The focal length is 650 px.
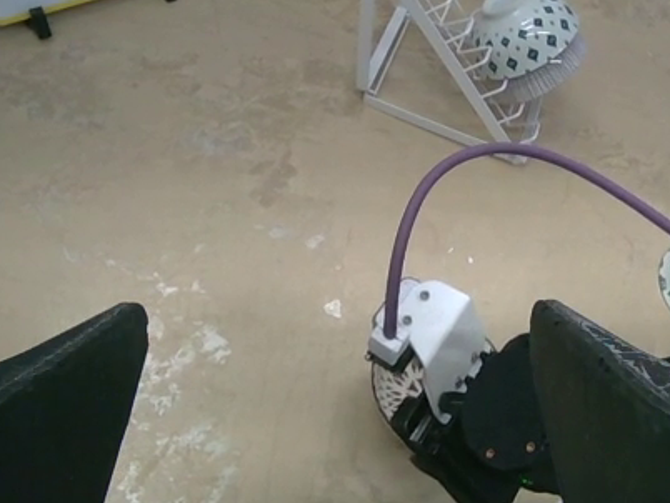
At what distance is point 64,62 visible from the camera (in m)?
0.670

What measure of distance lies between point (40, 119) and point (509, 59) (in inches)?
18.21

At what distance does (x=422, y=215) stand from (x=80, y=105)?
360 mm

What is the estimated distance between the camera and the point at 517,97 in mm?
659

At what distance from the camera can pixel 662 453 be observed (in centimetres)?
8.2

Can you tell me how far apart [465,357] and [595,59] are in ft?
2.013

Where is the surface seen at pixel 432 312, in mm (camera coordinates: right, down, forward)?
(57, 35, 377)

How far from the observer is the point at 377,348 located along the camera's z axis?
1.258 feet

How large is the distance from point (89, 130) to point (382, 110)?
30.6cm

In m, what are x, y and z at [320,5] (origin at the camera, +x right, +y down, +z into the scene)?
(-0.017, -0.304, 0.786)

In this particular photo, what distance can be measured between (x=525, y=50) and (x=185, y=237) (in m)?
0.373

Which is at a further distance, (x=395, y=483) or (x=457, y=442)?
(x=395, y=483)

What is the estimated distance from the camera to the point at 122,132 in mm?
644

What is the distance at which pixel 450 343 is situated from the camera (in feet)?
1.228

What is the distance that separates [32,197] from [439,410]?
0.419 meters

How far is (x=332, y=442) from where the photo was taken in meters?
0.540

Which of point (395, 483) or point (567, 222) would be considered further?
point (567, 222)

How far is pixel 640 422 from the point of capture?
88 mm

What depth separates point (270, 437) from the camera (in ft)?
1.750

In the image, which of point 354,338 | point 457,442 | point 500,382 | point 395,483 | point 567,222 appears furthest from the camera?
point 567,222

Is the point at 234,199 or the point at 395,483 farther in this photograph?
the point at 234,199

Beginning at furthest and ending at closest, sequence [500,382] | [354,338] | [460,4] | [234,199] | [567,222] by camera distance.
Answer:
[460,4]
[567,222]
[234,199]
[354,338]
[500,382]

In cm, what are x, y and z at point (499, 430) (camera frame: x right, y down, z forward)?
(7.7, 8.4, 30.7)
